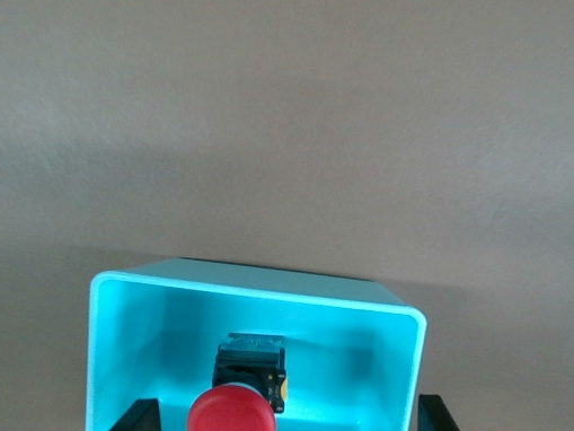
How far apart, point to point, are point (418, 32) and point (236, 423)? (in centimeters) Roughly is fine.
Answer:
22 centimeters
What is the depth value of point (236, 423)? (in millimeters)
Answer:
180 millimeters
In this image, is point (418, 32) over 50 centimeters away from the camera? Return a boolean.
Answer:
false
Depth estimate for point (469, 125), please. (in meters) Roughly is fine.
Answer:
0.24 meters
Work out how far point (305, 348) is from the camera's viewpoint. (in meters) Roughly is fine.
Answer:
0.26 meters
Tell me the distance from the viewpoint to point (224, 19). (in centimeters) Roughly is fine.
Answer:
25 centimeters
